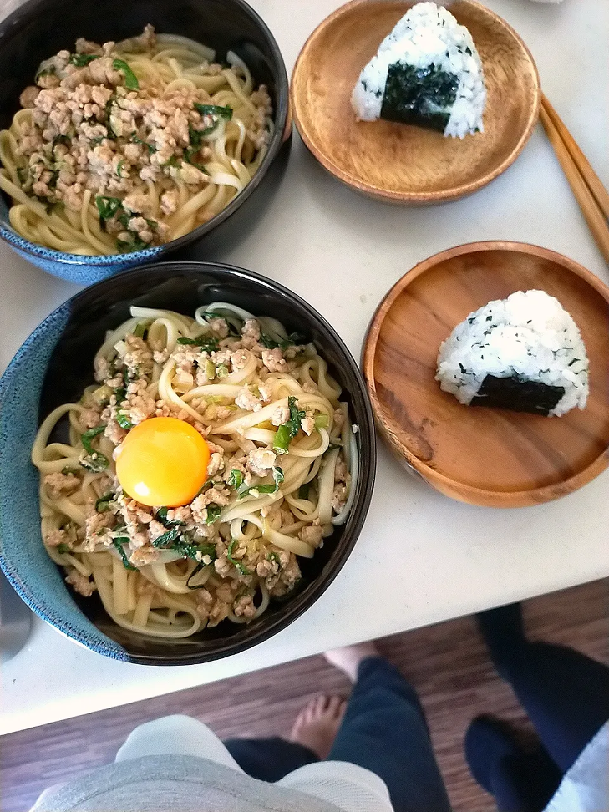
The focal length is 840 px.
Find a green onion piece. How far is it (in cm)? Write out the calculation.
Position in the image: (288, 428)
Edges: (278, 453), (297, 402)
Apparent size = sqrt((297 - 278)**2 + (453 - 402)**2) = 54 px
Actual size ~ 2.7 cm
Distance = focal length * actual size / apparent size = 840 * 2.7 / 54 = 42.0 cm
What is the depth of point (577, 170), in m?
0.48
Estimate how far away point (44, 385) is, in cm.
43.5
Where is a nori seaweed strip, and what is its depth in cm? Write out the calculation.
Position in the image: (518, 394)
Edges: (478, 392), (560, 398)
Apparent size = sqrt((560 - 478)**2 + (398 - 392)**2) = 82 px
Actual size ~ 4.2 cm
Distance = focal length * actual size / apparent size = 840 * 4.2 / 82 = 43.0 cm
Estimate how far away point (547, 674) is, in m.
0.61
